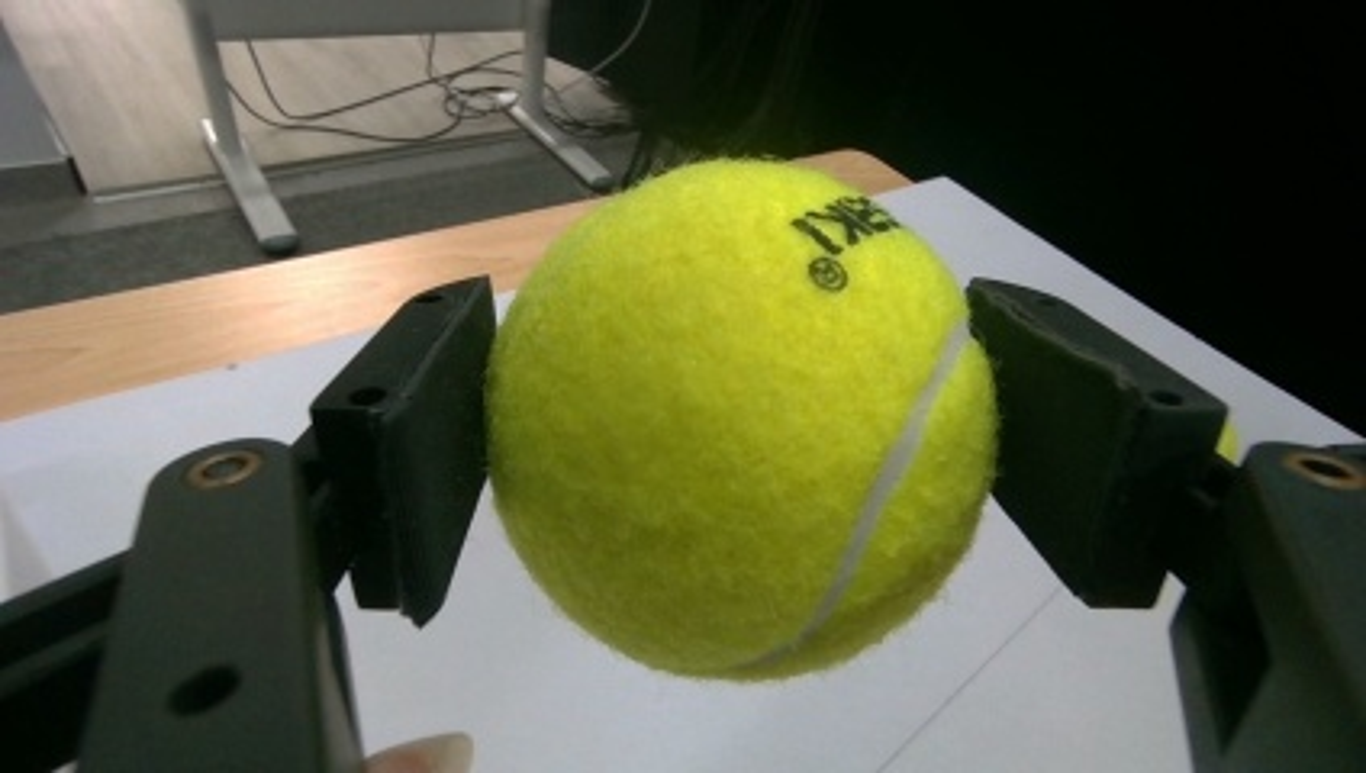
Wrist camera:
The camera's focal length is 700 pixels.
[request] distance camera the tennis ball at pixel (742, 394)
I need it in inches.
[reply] Approx. 3.0 in
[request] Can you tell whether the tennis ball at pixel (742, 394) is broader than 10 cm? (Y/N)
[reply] N
